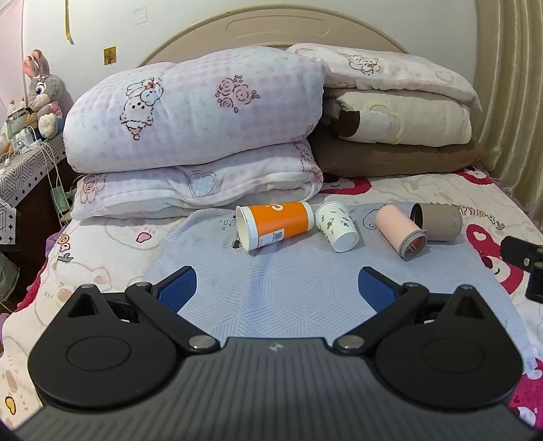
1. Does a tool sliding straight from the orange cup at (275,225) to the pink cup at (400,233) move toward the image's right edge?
yes
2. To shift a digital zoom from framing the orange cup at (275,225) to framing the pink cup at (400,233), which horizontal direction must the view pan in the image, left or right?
right
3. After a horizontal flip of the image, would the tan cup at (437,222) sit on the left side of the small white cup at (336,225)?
yes
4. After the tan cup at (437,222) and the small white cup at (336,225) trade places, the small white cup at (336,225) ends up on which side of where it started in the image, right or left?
right
